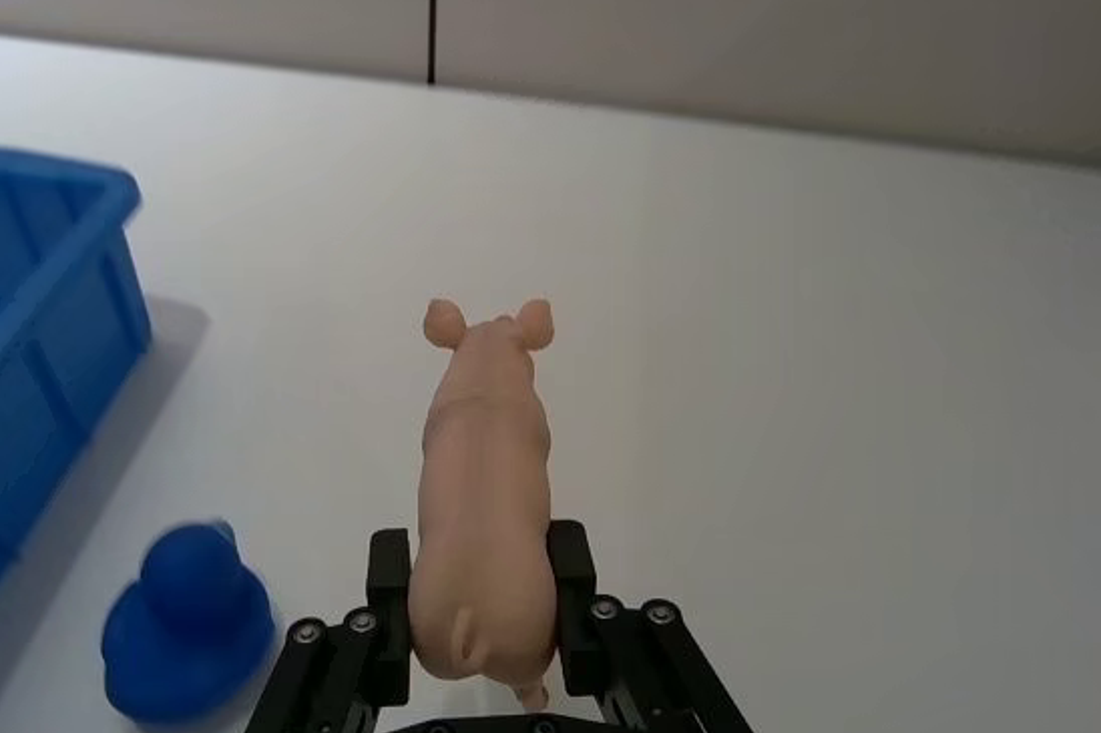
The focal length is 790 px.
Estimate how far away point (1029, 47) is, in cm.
40.7
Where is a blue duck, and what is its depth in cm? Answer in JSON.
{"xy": [187, 625], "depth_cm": 20.5}
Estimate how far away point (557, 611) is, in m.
0.15
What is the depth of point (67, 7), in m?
0.49
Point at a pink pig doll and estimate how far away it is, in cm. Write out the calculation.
Pixel: (483, 454)
Opposite edges: (418, 505), (549, 505)
Span in the image = 549 - 418 = 131 px
Actual span ≈ 2.8 cm
Depth = focal length · actual span / span in the image = 790 · 2.8 / 131 = 16.9 cm
